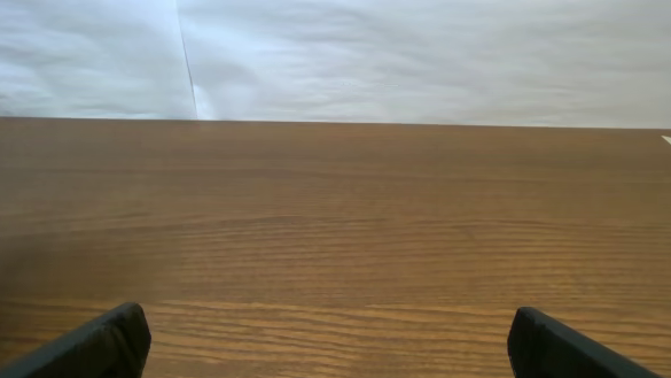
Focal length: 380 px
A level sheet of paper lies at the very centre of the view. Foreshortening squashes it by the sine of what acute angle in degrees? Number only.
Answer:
33
